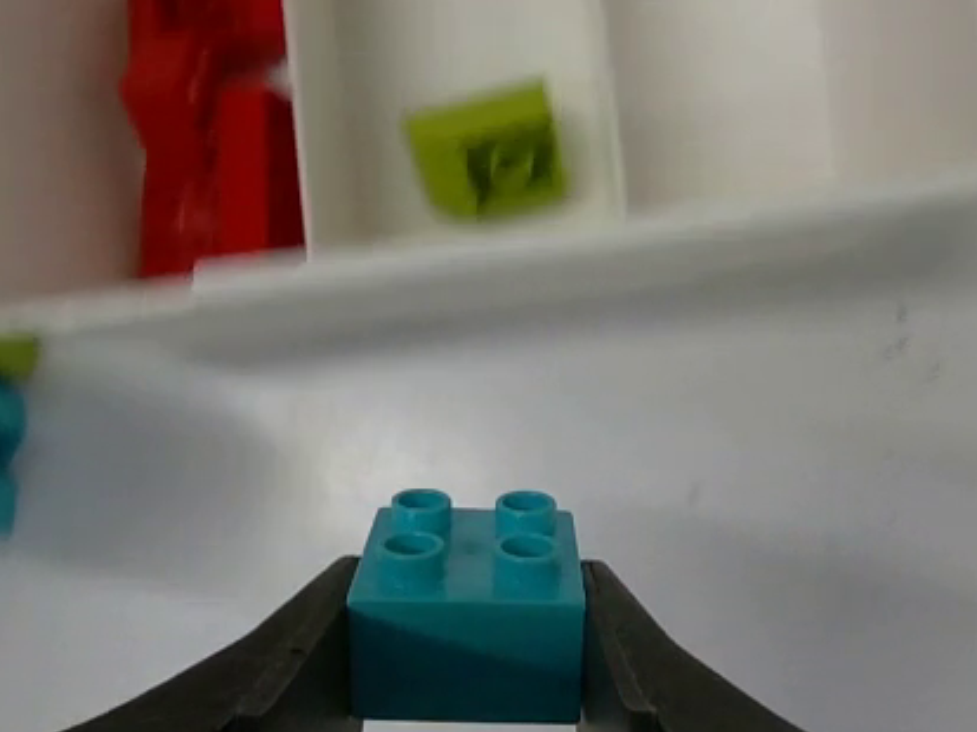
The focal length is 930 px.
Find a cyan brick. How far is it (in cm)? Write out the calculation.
Location: (466, 589)
Edges: (347, 603), (583, 609)
Span in pixels = sqrt((583 - 347)**2 + (609 - 603)**2) = 236 px
Real span ~ 3.1 cm
Distance = focal length * real span / span in pixels = 930 * 3.1 / 236 = 12.2 cm
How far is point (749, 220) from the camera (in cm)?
21.8
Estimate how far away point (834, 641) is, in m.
0.301
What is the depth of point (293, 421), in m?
0.321
